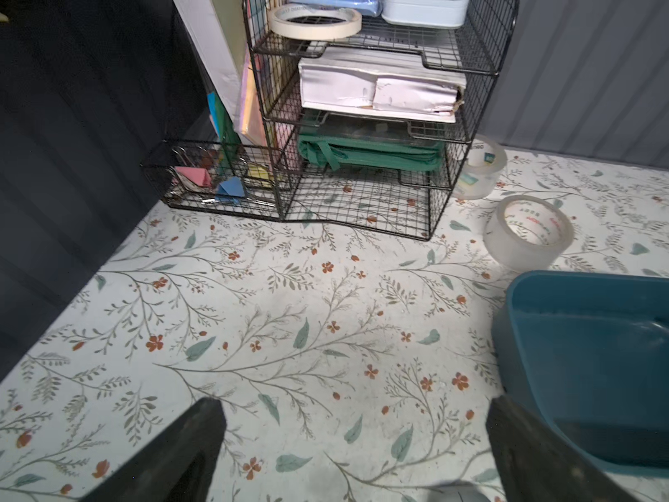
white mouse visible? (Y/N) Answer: N
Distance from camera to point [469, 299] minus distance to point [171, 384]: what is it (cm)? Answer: The front-to-back separation from point [171, 384] back to point [469, 299] is 4.5 centimeters.
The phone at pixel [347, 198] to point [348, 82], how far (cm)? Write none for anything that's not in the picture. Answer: none
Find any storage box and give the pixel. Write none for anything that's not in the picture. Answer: [629, 361]
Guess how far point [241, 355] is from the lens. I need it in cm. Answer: The depth of point [241, 355] is 31.0 centimeters.
